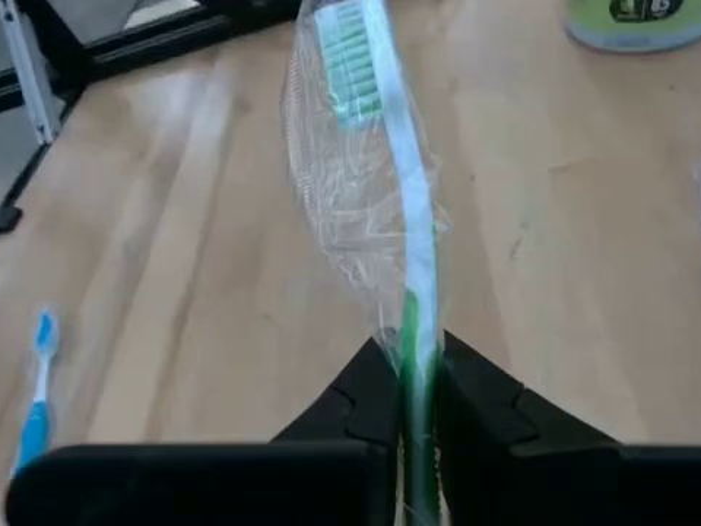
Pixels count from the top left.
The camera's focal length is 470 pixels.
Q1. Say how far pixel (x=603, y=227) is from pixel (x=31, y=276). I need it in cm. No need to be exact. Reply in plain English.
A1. Measured point to point, pixel (x=603, y=227) and pixel (x=31, y=276) are 41cm apart.

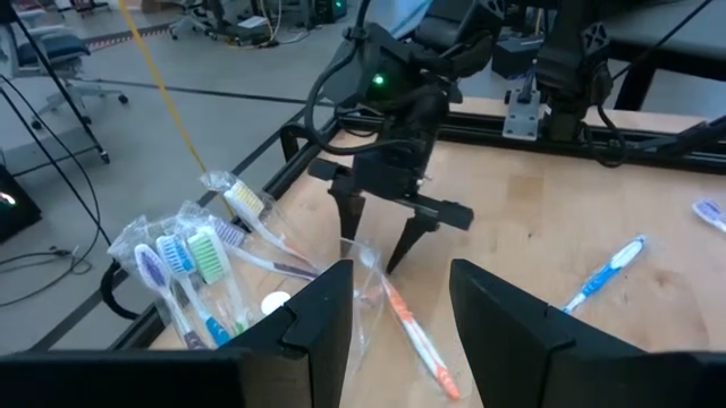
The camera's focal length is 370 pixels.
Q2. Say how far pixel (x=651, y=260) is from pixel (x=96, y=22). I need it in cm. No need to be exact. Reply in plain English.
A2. Measured point to point, pixel (x=651, y=260) and pixel (x=96, y=22) are 647cm apart.

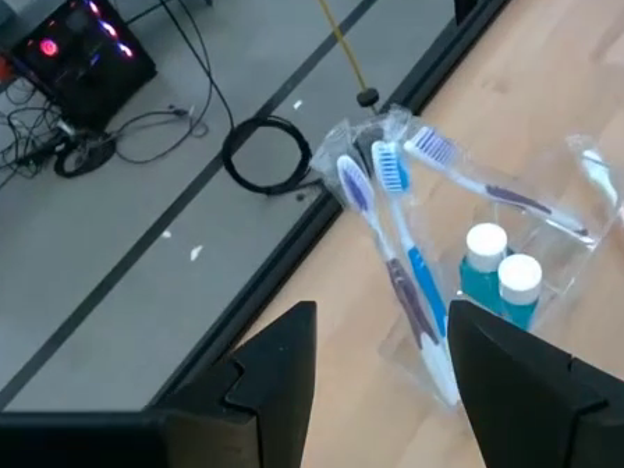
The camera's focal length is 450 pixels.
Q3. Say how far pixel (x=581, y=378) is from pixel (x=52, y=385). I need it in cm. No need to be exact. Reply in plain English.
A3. Measured point to point, pixel (x=581, y=378) and pixel (x=52, y=385) are 178cm apart.

